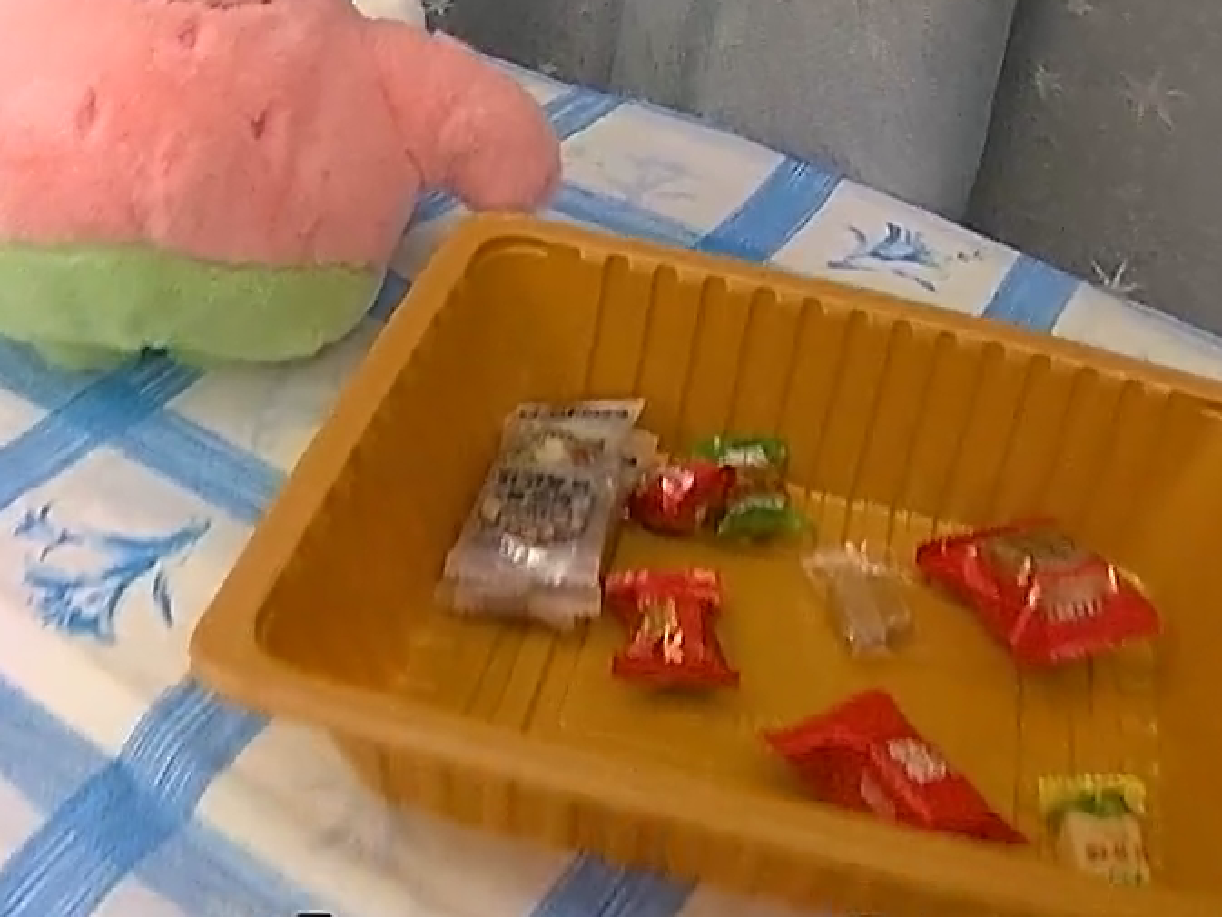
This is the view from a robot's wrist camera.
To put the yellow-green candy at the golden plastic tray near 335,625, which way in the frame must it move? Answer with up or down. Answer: up
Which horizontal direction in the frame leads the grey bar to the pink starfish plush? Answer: left
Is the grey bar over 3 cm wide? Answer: Yes.
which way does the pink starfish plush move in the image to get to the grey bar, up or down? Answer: down
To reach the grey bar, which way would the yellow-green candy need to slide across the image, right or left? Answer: left
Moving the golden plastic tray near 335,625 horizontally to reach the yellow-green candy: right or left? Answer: right
